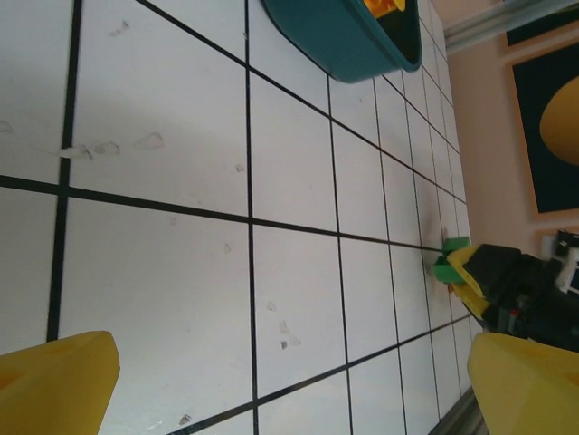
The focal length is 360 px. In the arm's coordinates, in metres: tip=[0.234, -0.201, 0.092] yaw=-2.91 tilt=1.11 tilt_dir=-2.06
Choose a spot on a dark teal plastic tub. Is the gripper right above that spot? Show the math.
Dark teal plastic tub: at (355, 45)
Going straight down, the gripper lands at: (126, 339)
Gap right in the picture ≈ 0.120 m
Gap up in the picture ≈ 0.199 m
Picture right, in the arm's axes = (cos(yaw), sin(yaw)) = (cos(-2.91), sin(-2.91)) = (-0.973, -0.230)
Picture up, in the arm's axes = (-sin(yaw), cos(yaw)) = (0.230, -0.973)
Move = gap right × picture right + gap up × picture up = 0.120 × (-0.973, -0.230) + 0.199 × (0.230, -0.973) = (-0.071, -0.221) m
Goal = tip + move = (0.234, -0.201) + (-0.071, -0.221) = (0.163, -0.422) m
Length of the move = √((-0.071)² + (-0.221)²) = 0.232 m
Lined up (within 0.02 m)? 0.232 ≥ 0.02, so no
